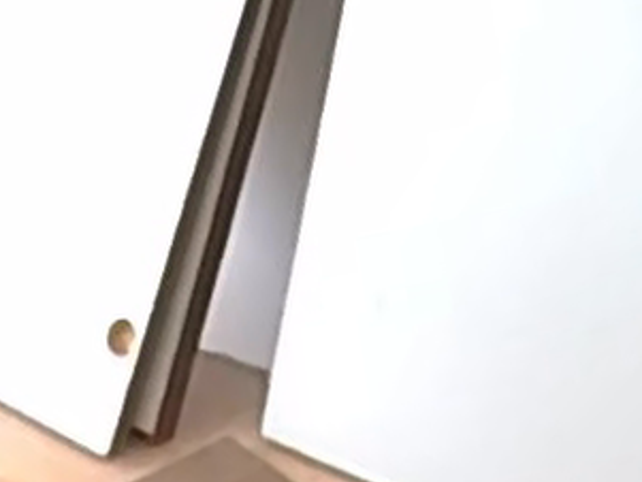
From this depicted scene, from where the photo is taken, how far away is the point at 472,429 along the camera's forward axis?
1307 millimetres

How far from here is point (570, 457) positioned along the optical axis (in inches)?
49.43

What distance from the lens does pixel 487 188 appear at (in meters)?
1.303

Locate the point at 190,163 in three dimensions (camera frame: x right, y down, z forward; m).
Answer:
(-0.111, -0.066, 1.397)

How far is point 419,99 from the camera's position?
4.363ft

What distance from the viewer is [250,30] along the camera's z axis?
1.388 m

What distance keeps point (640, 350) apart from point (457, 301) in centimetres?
16.3

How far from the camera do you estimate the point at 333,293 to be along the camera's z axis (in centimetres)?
137.4

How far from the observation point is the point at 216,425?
1.410 m

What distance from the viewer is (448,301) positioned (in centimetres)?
132.2

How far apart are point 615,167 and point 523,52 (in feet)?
0.393

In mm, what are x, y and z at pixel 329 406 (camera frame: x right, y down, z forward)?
(6, 137, 1378)

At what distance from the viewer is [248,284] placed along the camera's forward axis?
4.768 ft

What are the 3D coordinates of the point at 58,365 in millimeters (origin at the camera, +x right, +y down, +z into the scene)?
(-236, 113, 1478)
